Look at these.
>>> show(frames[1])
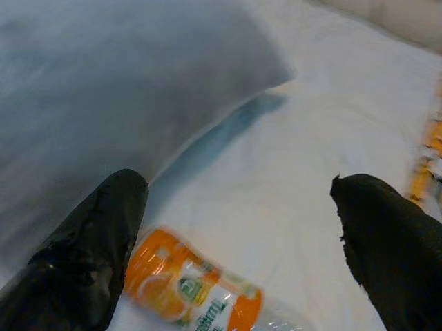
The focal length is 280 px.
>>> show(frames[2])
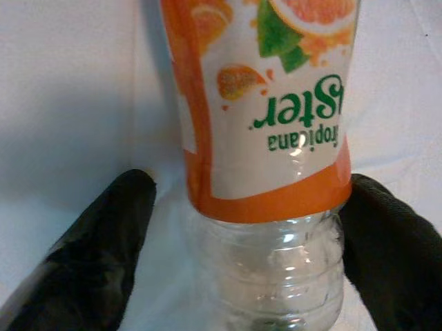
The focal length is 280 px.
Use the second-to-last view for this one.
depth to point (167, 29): 23 cm.
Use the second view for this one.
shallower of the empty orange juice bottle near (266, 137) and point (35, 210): The empty orange juice bottle near (266, 137).
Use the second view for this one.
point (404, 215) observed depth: 7 cm.
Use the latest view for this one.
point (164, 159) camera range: 10 cm.
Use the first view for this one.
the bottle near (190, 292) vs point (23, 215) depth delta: 3 cm.
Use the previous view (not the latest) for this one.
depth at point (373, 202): 8 cm.
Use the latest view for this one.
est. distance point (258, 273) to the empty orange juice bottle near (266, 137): 4 cm.
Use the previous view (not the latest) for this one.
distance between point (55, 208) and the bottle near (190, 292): 10 cm.
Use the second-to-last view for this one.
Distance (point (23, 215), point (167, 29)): 17 cm.
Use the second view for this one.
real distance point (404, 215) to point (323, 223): 2 cm.
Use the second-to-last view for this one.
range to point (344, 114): 46 cm.
